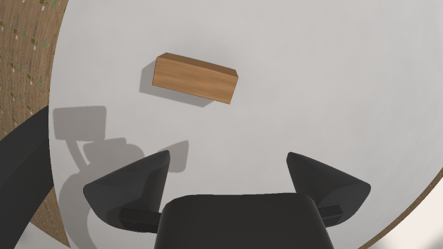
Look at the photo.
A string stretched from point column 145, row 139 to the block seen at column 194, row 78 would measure 106 millimetres.
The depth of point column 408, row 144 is 223 millimetres.
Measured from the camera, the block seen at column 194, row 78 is 145 millimetres away.
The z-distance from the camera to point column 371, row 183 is 261 millimetres.
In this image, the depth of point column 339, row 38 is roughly 154 millimetres.
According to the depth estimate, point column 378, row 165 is 241 millimetres from the camera.
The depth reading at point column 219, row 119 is 196 millimetres.
